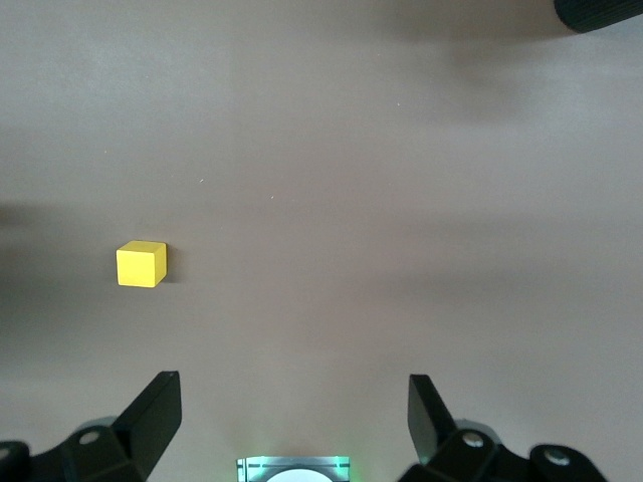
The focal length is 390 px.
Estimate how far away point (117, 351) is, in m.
0.601
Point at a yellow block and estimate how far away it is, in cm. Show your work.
Position in the image: (142, 260)
Edge pixels: (141, 241), (141, 286)
Apparent size = 286 - 241 = 45 px
Actual size ~ 6.4 cm
Depth = focal length * actual size / apparent size = 390 * 6.4 / 45 = 55.5 cm
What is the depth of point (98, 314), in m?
0.582
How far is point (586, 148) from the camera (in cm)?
53.5
